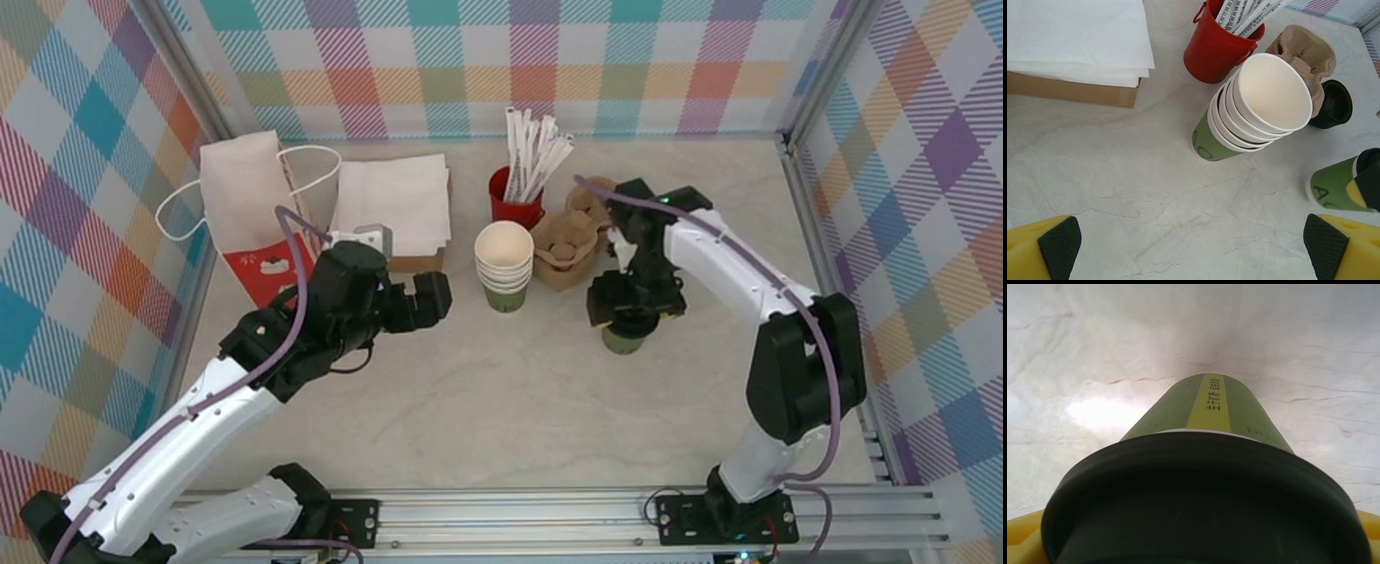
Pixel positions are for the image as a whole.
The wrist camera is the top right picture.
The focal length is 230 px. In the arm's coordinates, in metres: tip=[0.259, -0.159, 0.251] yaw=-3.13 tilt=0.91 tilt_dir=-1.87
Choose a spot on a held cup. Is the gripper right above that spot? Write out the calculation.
Held cup: at (1333, 188)
Going straight down, the gripper lands at: (1125, 234)
Gap right in the picture ≈ 0.285 m
Gap up in the picture ≈ 0.059 m
Picture right, in the arm's axes = (cos(yaw), sin(yaw)) = (cos(-3.13), sin(-3.13)) = (-1.000, -0.012)
Picture up, in the arm's axes = (-sin(yaw), cos(yaw)) = (0.012, -1.000)
Move = gap right × picture right + gap up × picture up = 0.285 × (-1.000, -0.012) + 0.059 × (0.012, -1.000) = (-0.284, -0.062) m
Target = tip + move = (0.259, -0.159) + (-0.284, -0.062) = (-0.025, -0.221) m
Distance to move = √((-0.284)² + (-0.062)²) = 0.291 m
Lined up (within 0.02 m)? 0.291 ≥ 0.02, so no
